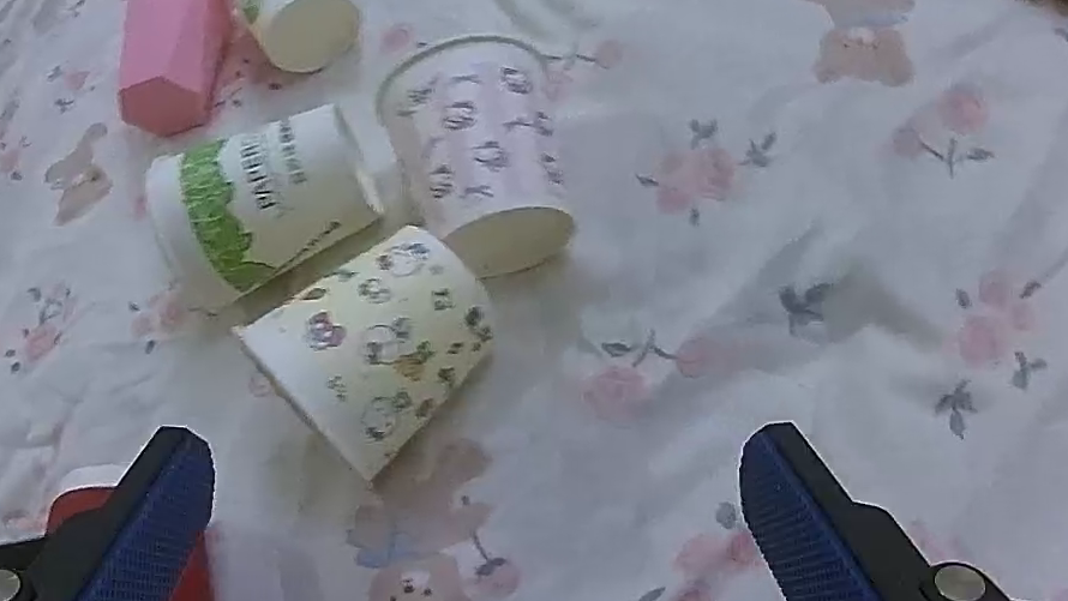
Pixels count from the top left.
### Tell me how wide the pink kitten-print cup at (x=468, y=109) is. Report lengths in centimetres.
5.5 centimetres

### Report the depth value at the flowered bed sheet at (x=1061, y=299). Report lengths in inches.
7.5 inches

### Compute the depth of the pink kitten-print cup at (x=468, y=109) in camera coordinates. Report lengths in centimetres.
25.6 centimetres

